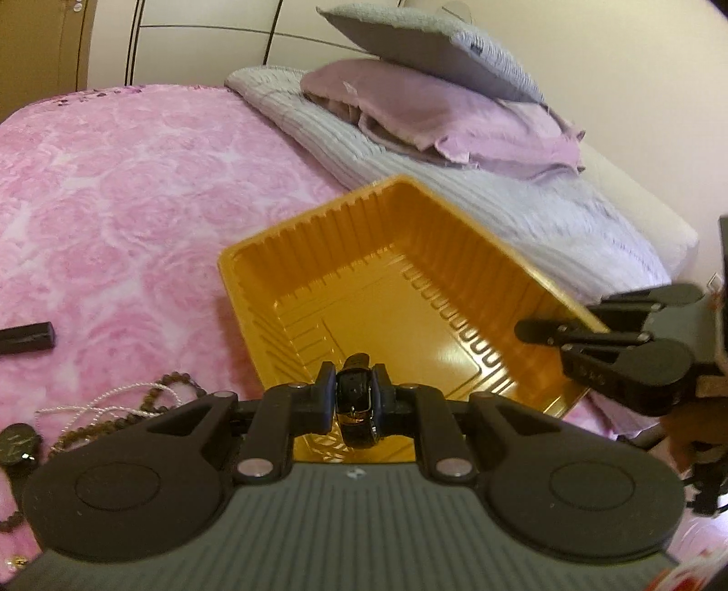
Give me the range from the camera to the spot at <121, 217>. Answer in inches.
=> Approximately 13.8 in.
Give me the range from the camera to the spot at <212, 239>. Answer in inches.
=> Approximately 14.7 in.
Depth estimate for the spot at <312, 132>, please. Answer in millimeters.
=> 604 mm from the camera.
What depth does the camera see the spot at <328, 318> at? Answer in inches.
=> Estimated at 11.9 in.
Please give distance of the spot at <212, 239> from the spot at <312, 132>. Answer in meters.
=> Best guess: 0.345 m.
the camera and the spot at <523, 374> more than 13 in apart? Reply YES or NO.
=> NO
